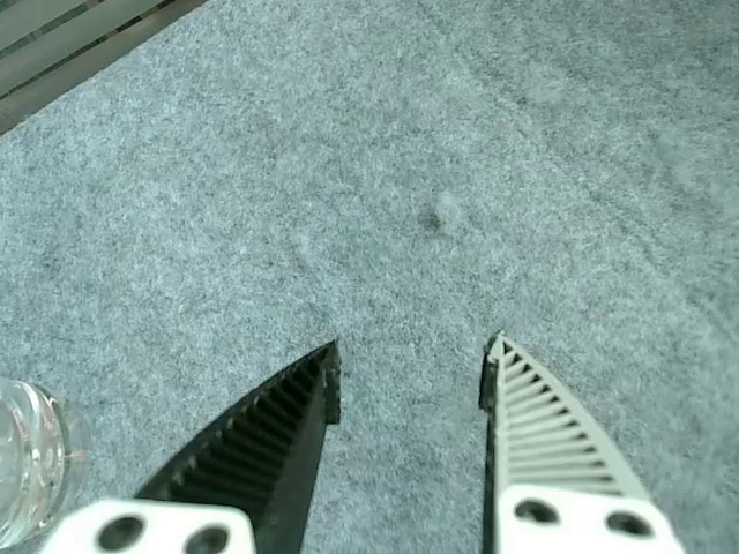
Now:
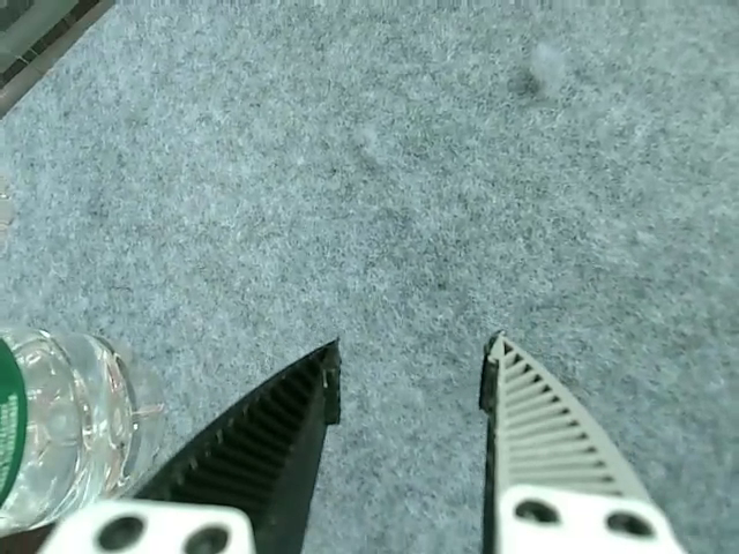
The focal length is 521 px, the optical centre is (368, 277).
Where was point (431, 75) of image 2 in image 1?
[360, 198]
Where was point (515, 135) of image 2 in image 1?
[418, 259]
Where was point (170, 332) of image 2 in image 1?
[105, 385]
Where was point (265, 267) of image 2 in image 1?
[200, 337]
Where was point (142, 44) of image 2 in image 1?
[113, 119]
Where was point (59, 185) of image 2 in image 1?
[15, 233]
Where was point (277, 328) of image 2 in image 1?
[204, 393]
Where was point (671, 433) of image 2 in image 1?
hidden
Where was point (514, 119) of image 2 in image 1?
[419, 246]
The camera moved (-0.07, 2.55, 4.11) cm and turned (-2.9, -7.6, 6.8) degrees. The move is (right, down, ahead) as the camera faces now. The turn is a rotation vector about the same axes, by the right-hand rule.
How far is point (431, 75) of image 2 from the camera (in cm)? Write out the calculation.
Same point in image 1: (360, 198)
Lens distortion: small
Corrected for the turn = (360, 198) rotated by (2.9, 7.6, -6.8) degrees = (418, 168)
Shift in y = 168 - 75 = 93 px
Pixels from centre = 168 - 277 = -109 px
Depth = (focal length * move down - pixels from centre * move ahead) / shift = (521 * 2.55 - (-109) * 4.11) / 93 = (1328.55 - (-447.99)) / 93 = 1776.54 / 93 = 19.1 cm
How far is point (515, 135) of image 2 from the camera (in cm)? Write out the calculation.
Same point in image 1: (418, 259)
Lens distortion: small
Corrected for the turn = (418, 259) rotated by (2.9, 7.6, -6.8) degrees = (485, 222)
Shift in y = 222 - 135 = 87 px
Pixels from centre = 222 - 277 = -55 px
Depth = (focal length * move down - pixels from centre * move ahead) / shift = (521 * 2.55 - (-55) * 4.11) / 87 = (1328.55 - (-226.05)) / 87 = 1554.6 / 87 = 17.9 cm
